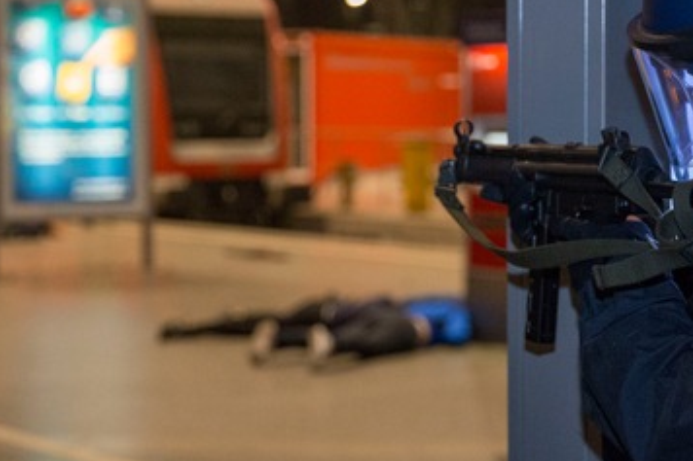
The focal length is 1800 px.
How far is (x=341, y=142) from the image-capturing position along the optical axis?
1082 inches

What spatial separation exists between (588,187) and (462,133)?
23 centimetres

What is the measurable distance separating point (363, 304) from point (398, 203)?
52.5 ft

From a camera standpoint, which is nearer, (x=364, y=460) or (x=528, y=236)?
(x=528, y=236)

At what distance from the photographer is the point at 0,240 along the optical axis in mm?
17863

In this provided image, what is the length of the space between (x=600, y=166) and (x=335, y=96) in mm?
24987

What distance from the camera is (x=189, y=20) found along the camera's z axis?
22.5 meters

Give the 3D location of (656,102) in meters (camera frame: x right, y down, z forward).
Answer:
(0.42, -0.17, 2.41)

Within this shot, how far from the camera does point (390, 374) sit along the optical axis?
9645 mm

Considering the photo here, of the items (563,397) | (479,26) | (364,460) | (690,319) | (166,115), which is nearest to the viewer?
(690,319)

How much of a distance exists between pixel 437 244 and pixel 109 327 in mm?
10030

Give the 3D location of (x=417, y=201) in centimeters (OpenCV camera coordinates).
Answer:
(96, -39, 2427)

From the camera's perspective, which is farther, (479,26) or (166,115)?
(166,115)

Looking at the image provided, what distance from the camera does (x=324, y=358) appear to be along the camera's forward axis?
982 centimetres

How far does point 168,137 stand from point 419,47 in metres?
7.28

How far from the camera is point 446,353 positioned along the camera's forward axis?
10300 millimetres

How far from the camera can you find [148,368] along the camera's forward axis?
9.78m

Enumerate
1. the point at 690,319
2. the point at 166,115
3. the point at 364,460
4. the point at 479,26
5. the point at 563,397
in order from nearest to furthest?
the point at 690,319, the point at 563,397, the point at 364,460, the point at 479,26, the point at 166,115

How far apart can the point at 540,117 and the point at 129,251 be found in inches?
557

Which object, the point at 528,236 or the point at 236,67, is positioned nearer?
the point at 528,236

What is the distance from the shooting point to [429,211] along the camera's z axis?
24.5m

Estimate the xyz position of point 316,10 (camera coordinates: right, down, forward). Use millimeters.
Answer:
(-812, -5970, 49204)

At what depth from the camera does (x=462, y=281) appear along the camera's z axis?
43.9 feet
